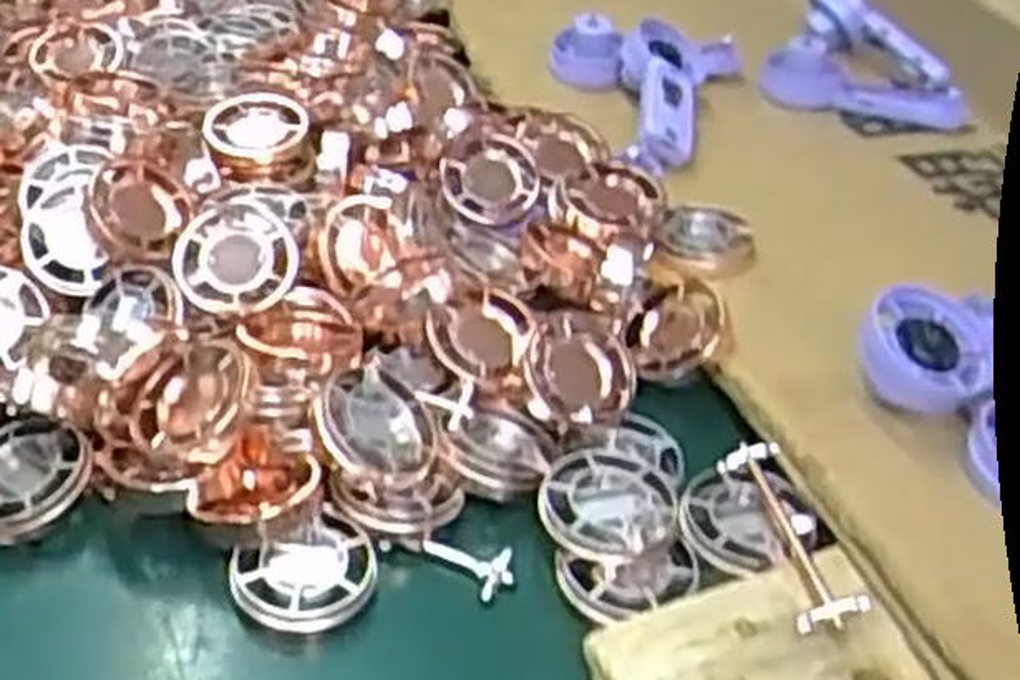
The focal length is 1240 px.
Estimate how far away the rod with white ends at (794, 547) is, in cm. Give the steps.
Edge pixels: (730, 453), (843, 628)
Actual size ≈ 6.0 cm
Apparent size = √((843 - 730)² + (628 - 453)²) = 208 px
Depth = focal length × actual size / apparent size = 1240 × 6.0 / 208 = 35.8 cm
